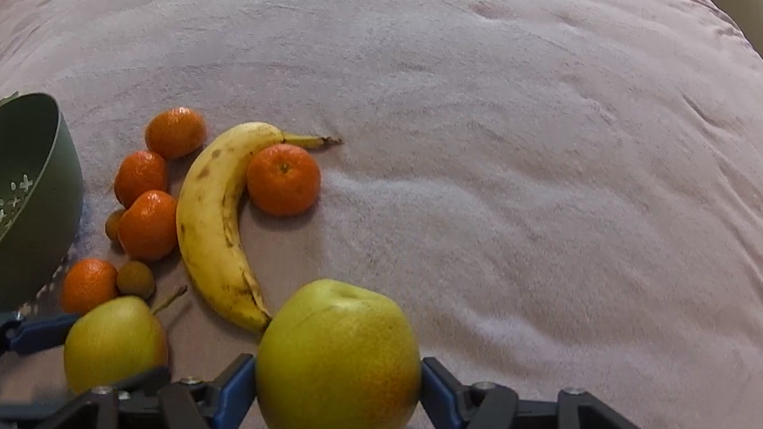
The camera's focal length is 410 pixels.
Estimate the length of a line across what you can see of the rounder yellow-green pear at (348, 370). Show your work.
Actual size ≈ 5.2 cm
Endpoints: (256, 370), (421, 370)
Size in the image = 421 - 256 = 165 px
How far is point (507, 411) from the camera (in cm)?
8.2
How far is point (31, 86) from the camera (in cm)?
39.3
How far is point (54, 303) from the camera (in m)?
0.248
